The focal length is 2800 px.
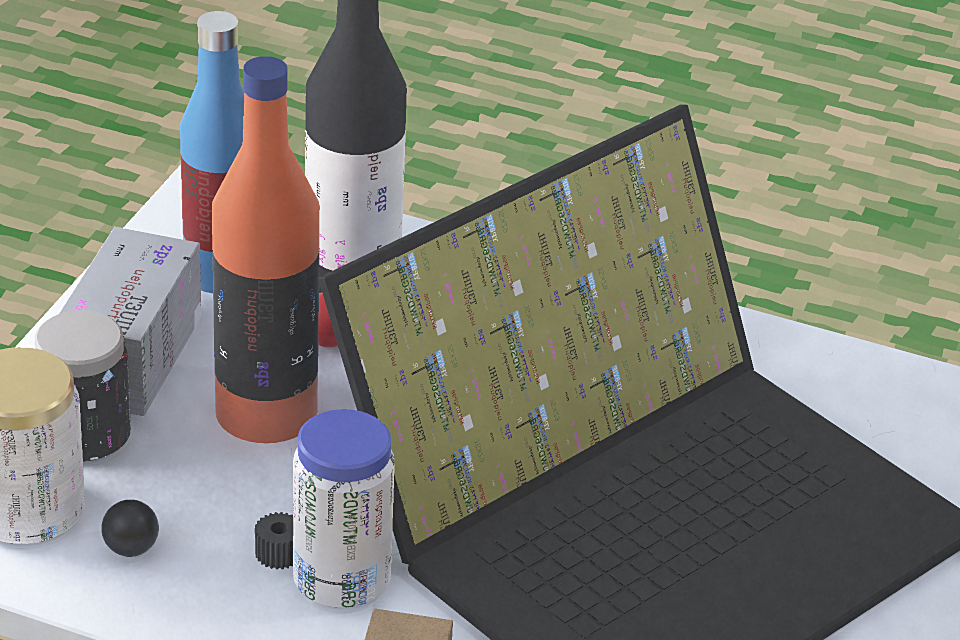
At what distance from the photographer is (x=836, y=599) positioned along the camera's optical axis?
193.0cm

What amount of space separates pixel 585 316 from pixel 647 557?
187 mm

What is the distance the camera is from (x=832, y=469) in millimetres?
2040

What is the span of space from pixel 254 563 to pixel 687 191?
428mm

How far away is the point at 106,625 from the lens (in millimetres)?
1896

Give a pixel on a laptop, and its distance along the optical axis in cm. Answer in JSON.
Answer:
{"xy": [613, 420], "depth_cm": 204.8}

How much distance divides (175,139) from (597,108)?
2.002 ft

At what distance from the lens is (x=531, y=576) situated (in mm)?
1934

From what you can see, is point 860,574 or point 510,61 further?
point 510,61

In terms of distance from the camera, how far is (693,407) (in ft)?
6.86

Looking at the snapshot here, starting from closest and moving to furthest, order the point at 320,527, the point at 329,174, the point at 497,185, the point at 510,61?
the point at 320,527
the point at 329,174
the point at 497,185
the point at 510,61

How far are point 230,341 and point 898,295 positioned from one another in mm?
1855

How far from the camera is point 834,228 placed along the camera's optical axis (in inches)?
150.69

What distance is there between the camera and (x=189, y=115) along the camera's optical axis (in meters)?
2.12

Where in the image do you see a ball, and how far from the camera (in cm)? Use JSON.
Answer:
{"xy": [130, 528], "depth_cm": 192.5}

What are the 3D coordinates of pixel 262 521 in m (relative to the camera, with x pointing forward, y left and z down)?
(1.951, 0.152, 0.141)

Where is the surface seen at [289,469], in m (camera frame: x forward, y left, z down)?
(2.033, 0.139, 0.109)

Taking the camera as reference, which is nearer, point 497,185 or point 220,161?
point 220,161

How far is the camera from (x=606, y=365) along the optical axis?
80.33 inches
